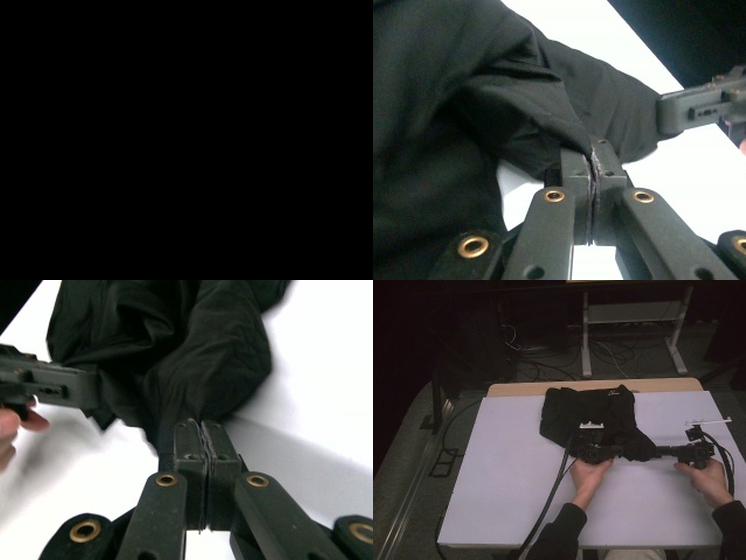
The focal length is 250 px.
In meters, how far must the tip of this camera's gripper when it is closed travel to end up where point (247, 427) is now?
0.050

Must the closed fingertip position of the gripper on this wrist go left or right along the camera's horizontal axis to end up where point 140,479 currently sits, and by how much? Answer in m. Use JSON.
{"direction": "left", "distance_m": 0.034}

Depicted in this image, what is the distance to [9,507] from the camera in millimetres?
226

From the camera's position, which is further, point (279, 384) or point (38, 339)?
point (38, 339)

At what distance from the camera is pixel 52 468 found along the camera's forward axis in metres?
0.224

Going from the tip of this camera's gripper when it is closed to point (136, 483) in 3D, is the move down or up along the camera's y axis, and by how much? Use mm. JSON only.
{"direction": "down", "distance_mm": 38}

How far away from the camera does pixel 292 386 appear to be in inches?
5.84

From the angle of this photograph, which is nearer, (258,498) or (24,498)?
(258,498)

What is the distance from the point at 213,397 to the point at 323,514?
2.98 inches

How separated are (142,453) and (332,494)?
11.8 cm

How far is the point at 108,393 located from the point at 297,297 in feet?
0.468

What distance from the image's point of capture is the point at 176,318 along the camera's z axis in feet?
0.639

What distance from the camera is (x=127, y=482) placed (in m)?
0.178

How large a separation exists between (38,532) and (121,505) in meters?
0.085

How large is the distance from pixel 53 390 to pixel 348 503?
0.553 ft

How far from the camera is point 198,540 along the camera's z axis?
0.128 metres

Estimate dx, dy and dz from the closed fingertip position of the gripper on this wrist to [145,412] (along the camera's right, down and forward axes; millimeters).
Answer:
(-30, -12, 58)

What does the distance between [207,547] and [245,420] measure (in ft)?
0.239

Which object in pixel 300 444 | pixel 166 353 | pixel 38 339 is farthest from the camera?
pixel 38 339

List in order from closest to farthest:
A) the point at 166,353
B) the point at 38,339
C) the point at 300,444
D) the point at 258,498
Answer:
the point at 258,498
the point at 300,444
the point at 166,353
the point at 38,339

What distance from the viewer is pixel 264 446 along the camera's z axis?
0.144 metres

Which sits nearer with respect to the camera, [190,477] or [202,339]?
[190,477]

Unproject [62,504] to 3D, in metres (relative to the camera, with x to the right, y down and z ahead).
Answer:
(-0.100, 0.068, 0.198)

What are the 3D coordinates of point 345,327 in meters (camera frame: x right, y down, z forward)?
(0.090, -0.052, 0.148)

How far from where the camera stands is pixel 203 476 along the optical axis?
0.253 ft

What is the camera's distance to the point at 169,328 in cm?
18.9

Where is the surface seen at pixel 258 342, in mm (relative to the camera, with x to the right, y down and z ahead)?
(44, -48, 160)
